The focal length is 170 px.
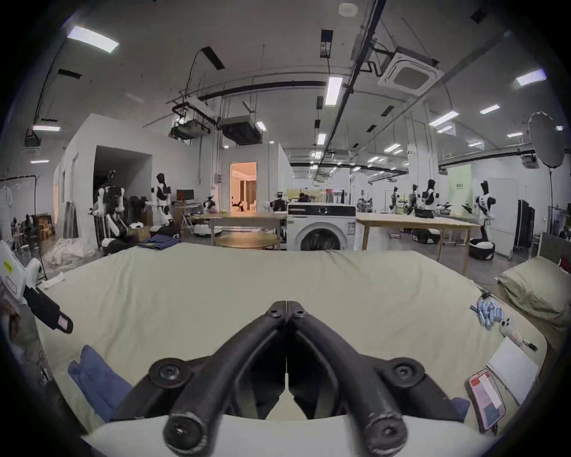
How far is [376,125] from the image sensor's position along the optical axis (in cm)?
722.7

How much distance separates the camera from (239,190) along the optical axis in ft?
22.679

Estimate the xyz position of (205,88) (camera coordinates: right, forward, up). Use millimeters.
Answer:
(-2574, 3832, 4553)

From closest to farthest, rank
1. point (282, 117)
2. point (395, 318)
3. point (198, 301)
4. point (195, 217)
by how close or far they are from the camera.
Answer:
point (395, 318), point (198, 301), point (195, 217), point (282, 117)

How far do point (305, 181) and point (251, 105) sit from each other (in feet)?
14.876

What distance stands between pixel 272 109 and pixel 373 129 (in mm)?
5761

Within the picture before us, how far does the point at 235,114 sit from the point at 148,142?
434.2 cm

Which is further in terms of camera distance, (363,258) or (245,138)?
(245,138)

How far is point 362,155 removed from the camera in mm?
7639

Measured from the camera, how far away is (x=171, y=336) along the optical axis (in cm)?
28.7

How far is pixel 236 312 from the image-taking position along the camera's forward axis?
0.417m

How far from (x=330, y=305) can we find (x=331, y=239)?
39.47 inches

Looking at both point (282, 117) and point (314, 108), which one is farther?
point (282, 117)

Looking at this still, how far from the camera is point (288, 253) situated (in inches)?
38.38

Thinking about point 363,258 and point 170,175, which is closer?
point 363,258

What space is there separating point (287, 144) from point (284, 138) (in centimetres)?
40.4

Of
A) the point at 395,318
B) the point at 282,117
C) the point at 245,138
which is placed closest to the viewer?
the point at 395,318

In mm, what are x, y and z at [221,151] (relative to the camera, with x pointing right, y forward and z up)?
(-2578, 6068, 3119)

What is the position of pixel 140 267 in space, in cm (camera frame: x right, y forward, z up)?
(-69.1, 60.2, -18.6)

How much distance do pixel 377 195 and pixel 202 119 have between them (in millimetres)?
8010

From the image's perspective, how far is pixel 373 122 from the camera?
6949mm

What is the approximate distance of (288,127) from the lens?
8305 mm

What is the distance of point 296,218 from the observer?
1382mm
